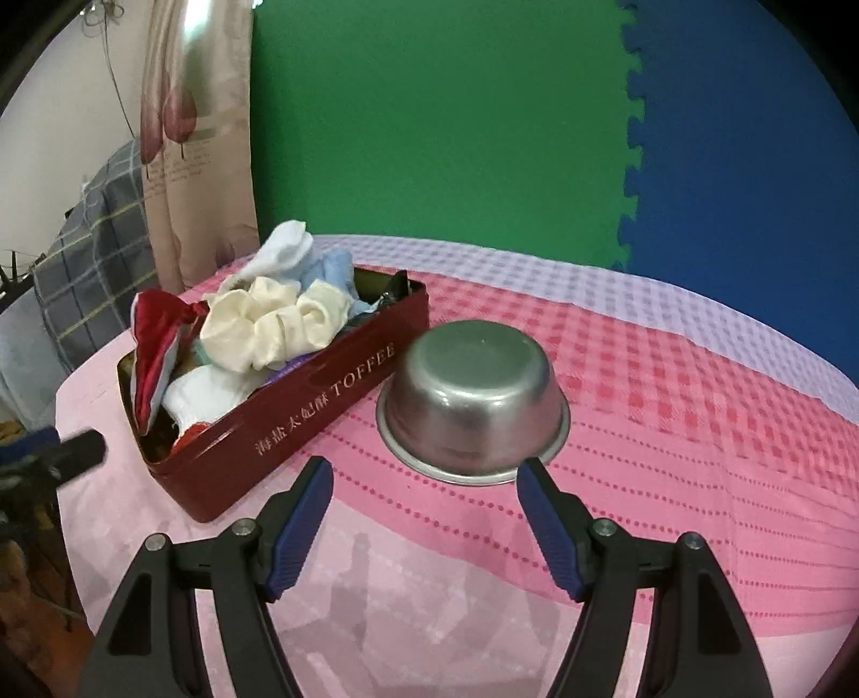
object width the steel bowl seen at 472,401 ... 10.6cm
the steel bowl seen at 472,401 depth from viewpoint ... 16.8cm
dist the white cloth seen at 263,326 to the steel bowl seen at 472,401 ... 12.4cm
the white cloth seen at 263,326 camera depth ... 17.3cm
